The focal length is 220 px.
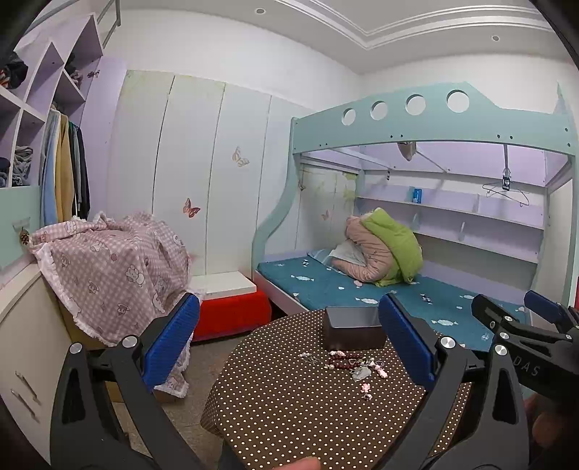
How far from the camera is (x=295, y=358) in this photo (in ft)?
1.335

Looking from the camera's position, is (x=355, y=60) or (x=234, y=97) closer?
(x=234, y=97)

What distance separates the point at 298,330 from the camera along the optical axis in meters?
0.514

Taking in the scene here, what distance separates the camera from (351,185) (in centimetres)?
221.8

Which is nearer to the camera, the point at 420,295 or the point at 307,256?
the point at 420,295

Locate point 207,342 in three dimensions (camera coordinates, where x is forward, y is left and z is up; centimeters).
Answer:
(130.7, 55.9, -74.7)

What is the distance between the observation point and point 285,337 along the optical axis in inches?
18.86

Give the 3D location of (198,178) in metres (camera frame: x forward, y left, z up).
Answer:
(1.402, 0.624, 0.369)

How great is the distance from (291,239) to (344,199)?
719 millimetres

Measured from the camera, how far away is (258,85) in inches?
58.28

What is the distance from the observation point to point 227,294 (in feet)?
4.421

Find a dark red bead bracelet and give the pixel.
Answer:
[344,360]

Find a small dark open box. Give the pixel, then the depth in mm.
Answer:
(354, 327), 422 mm

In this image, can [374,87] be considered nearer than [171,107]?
No

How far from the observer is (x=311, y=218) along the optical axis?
2.004m

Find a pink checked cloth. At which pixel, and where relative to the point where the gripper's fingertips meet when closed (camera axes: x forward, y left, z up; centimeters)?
(109,268), offset (43.1, 61.4, -8.6)

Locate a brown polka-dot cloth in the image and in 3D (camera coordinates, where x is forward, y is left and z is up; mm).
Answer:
(290, 409), at (273, 0, -283)

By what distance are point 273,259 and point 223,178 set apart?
2.564 ft

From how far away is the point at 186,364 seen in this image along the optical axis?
2.658 ft

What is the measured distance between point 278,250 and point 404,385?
1.601 metres

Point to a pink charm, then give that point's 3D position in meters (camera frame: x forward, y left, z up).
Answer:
(366,389), at (0.309, -0.137, -0.282)

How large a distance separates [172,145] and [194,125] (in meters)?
0.203
